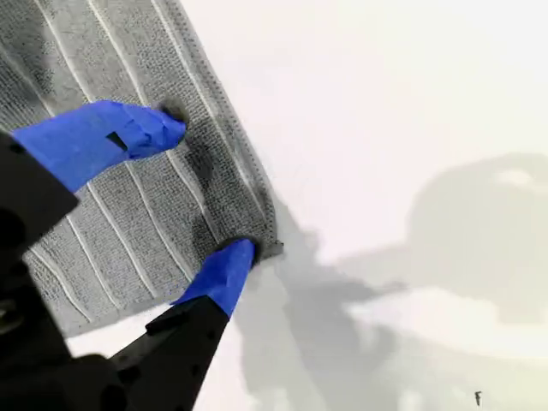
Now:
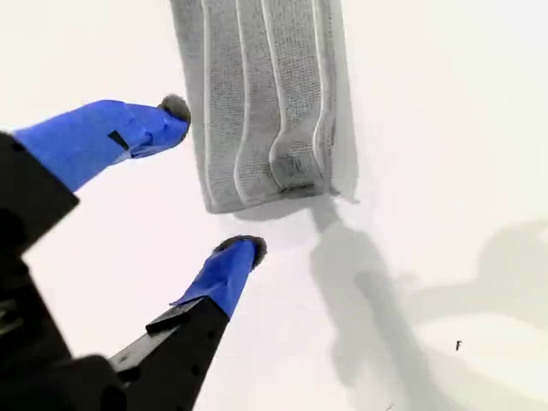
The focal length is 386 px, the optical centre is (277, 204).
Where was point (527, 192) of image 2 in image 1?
[514, 151]
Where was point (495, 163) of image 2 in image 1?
[458, 126]
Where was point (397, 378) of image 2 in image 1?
out of view
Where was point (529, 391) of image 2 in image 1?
out of view
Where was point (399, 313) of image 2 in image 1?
[398, 366]
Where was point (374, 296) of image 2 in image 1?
[358, 352]
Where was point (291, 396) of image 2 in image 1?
out of view
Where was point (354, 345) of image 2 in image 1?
out of view
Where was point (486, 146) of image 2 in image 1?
[439, 107]
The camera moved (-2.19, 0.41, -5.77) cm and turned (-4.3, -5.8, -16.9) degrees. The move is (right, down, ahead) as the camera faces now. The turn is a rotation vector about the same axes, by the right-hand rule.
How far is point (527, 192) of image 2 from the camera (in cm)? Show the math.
Match in image 1: (514, 151)
Lens distortion: small
Corrected for the turn = (514, 151) rotated by (4.3, 5.8, 16.9) degrees = (583, 200)
Shift in x = 583 - 527 = 56 px
Pixels from centre = 583 - 277 = 306 px
Depth = (focal length * move right - pixels from centre * move ahead) / shift = (386 * (-2.19) - 306 * (-5.77)) / 56 = (-845.34 - (-1765.62)) / 56 = 920.28 / 56 = 16.4 cm
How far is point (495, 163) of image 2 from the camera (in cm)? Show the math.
Match in image 1: (458, 126)
Lens distortion: small
Corrected for the turn = (458, 126) rotated by (4.3, 5.8, 16.9) degrees = (531, 157)
Shift in x = 531 - 495 = 36 px
Pixels from centre = 531 - 277 = 254 px
Depth = (focal length * move right - pixels from centre * move ahead) / shift = (386 * (-2.19) - 254 * (-5.77)) / 36 = (-845.34 - (-1465.58)) / 36 = 620.24 / 36 = 17.2 cm
